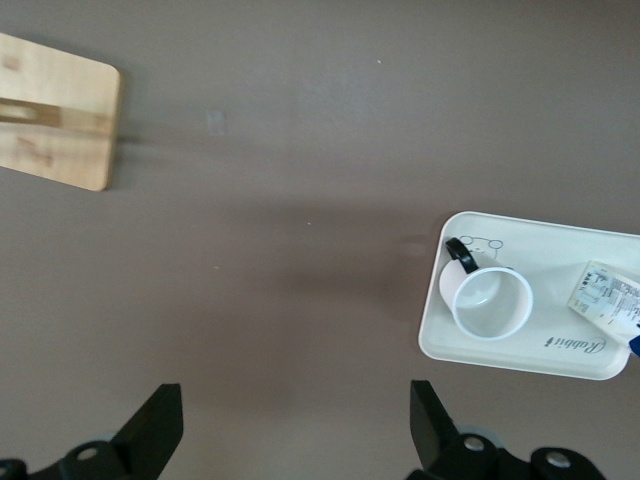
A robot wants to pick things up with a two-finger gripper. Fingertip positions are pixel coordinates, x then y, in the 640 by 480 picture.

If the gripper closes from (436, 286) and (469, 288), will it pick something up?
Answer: Yes

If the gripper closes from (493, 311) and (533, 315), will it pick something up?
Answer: Yes

